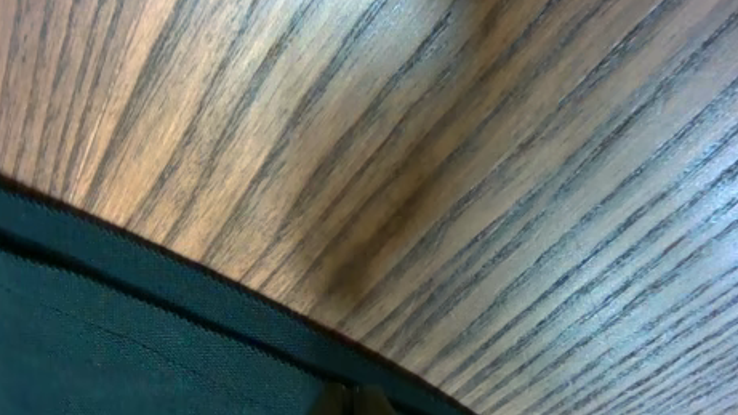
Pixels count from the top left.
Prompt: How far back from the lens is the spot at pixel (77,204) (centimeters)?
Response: The depth is 11.2 cm.

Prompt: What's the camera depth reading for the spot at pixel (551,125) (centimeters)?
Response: 8.4 cm, roughly.

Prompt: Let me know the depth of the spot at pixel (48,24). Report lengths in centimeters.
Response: Roughly 9.4 cm.

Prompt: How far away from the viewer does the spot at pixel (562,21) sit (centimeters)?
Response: Roughly 7.7 cm.

